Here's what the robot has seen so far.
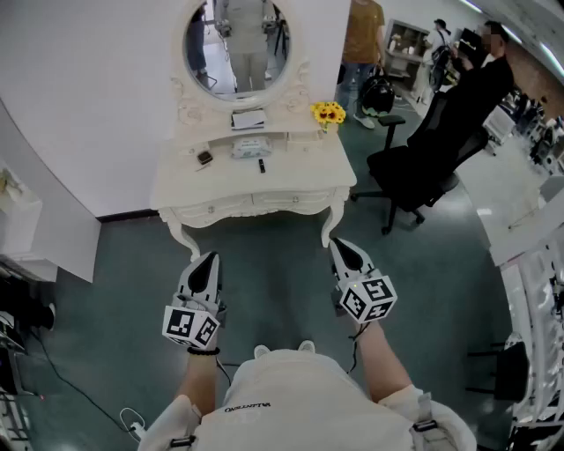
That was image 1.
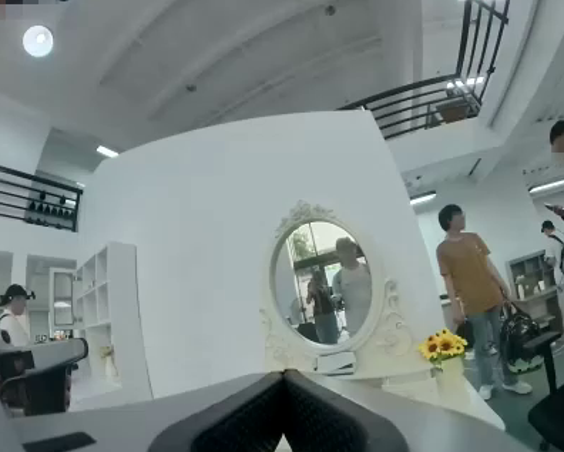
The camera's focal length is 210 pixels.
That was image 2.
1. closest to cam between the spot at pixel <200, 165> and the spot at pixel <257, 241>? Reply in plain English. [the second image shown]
The spot at pixel <257, 241>, it seems.
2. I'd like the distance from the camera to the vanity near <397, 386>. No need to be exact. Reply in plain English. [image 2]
The depth is 0.5 m.
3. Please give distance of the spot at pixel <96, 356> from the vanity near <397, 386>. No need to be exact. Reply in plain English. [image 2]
Straight line: 2.3 m.
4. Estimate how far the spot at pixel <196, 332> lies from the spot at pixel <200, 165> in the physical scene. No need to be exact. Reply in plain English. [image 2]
Somewhere around 1.1 m.
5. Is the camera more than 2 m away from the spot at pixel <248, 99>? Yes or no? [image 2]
Yes.
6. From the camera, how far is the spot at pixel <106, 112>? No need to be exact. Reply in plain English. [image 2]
Around 3.9 m.
